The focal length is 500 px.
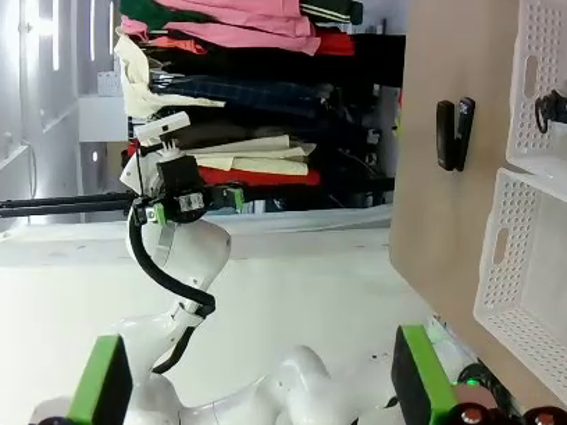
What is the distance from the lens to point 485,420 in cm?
9.4

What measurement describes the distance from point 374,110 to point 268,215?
3.964 feet

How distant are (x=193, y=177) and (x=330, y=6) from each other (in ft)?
4.505

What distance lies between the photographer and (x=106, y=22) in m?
6.271

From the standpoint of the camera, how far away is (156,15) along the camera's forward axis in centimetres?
177.1

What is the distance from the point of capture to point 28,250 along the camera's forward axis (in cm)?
198.5

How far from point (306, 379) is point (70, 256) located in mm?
1346

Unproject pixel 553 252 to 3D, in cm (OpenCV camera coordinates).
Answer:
(35.1, 5.3, 59.2)

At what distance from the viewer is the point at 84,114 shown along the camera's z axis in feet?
20.647

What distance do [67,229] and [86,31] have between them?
484.5cm

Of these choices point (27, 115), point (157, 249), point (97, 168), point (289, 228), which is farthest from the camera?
point (97, 168)

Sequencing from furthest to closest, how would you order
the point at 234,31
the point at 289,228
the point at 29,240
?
the point at 289,228, the point at 29,240, the point at 234,31

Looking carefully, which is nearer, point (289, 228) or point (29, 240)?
point (29, 240)

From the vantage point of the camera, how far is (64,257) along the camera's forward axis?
1920 mm

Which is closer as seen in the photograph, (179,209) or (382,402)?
(179,209)

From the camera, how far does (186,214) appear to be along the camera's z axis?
654 millimetres

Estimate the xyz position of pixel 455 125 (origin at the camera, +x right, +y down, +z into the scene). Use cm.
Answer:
(27.9, -13.8, 77.9)

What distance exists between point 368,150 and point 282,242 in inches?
53.68

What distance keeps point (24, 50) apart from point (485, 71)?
4257 mm

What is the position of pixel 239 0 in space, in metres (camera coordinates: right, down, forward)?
(-0.151, -0.758, 1.699)

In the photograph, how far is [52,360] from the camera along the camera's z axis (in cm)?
195.4

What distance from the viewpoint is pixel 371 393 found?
0.978 metres

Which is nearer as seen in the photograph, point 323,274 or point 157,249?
point 157,249
